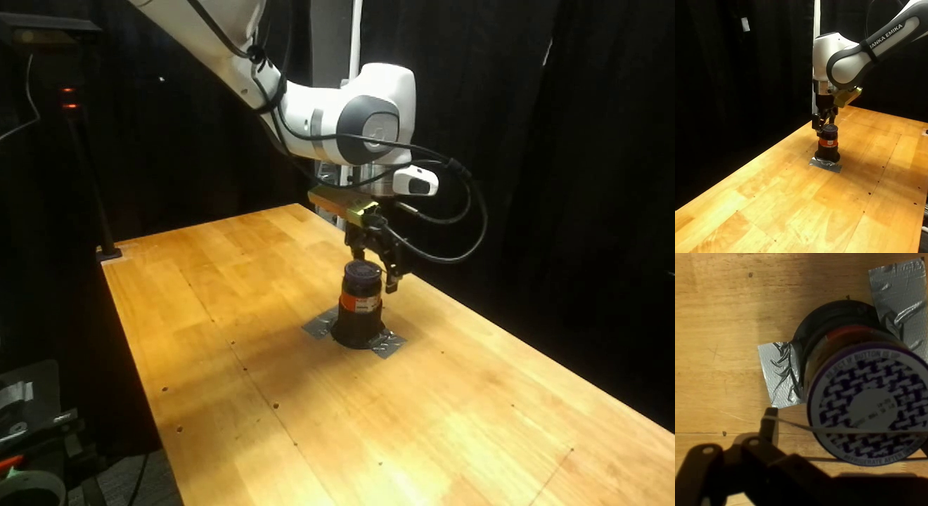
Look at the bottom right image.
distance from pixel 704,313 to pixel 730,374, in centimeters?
Roughly 6.6 cm.

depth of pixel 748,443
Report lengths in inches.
Roughly 4.4 in.

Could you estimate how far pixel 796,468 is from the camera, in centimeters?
Roughly 9.0 cm.

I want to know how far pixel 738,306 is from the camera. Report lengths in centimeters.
Roughly 24.8 cm.

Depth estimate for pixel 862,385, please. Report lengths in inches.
Roughly 4.9 in.

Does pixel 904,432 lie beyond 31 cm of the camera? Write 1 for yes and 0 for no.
0

